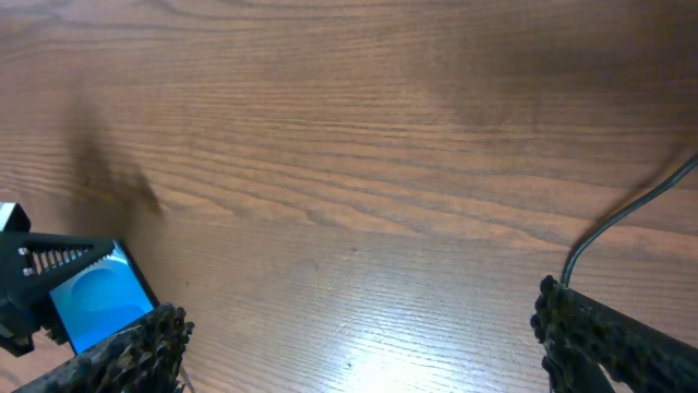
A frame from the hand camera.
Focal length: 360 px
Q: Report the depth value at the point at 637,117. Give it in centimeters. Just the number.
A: 23.7
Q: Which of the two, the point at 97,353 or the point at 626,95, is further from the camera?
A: point at 626,95
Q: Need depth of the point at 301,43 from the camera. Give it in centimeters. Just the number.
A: 33.8
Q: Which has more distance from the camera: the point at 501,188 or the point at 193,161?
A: point at 193,161
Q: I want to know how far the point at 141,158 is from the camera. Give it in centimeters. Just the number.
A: 40.1
